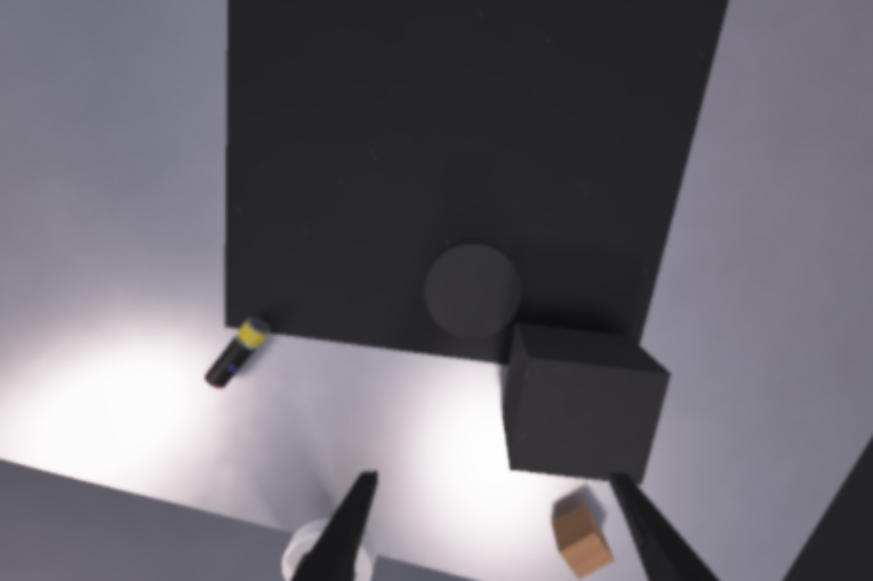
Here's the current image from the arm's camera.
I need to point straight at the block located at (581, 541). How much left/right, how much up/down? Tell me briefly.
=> Go 3.9 inches right and 9.8 inches down.
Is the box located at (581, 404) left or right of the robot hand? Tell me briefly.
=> My answer: right.
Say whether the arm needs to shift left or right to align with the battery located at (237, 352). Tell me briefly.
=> For the battery located at (237, 352), it's left.
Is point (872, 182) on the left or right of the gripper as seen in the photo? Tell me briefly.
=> I'd say right.
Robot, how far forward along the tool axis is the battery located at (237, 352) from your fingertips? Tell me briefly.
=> It's 9.6 inches.
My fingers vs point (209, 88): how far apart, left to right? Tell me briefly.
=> My estimate is 8.3 inches left.
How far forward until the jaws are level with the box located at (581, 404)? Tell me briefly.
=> About 7.0 inches.
